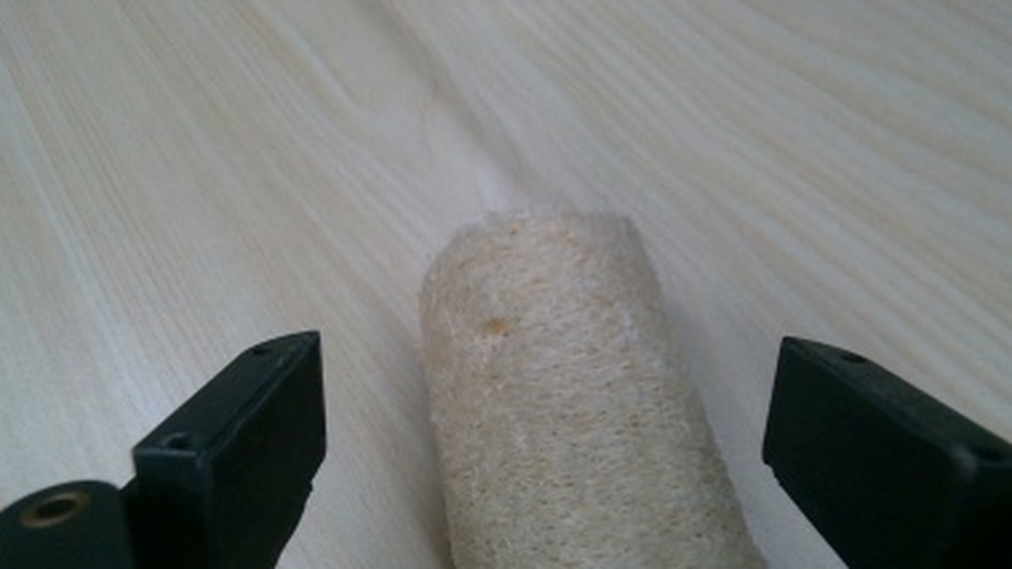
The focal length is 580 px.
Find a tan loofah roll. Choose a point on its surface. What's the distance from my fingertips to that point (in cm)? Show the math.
Where the fingertips would meet: pixel (533, 365), depth ≈ 11.2 cm
Tan loofah roll: pixel (604, 554), depth ≈ 7.8 cm
Forward = object depth - fingertip depth = 7.8 - 11.2 = -3.4 cm
Right of the fingertips ≈ 0.7 cm
Down from the fingertips ≈ 2.3 cm
Total distance = √(forward² + right² + down²) = √((-3.4)² + 0.7² + 2.3²) = 4.2 cm
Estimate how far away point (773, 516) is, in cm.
12.6
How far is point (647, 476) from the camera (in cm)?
8.3
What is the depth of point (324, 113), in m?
0.173
